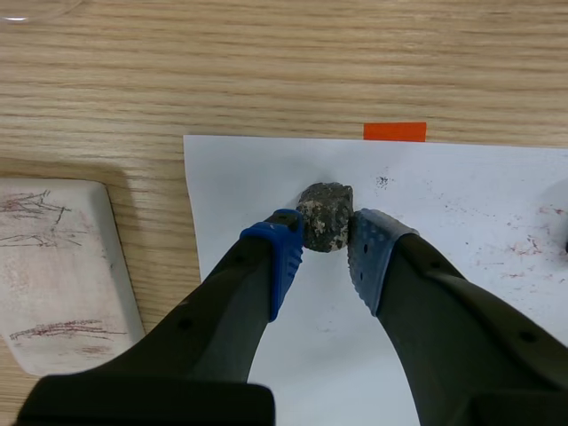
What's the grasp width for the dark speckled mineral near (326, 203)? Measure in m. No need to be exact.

0.02

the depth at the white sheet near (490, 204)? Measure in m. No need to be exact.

0.13

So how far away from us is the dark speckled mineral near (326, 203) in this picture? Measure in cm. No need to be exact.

13

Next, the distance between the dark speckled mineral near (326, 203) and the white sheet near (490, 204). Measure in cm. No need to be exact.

6

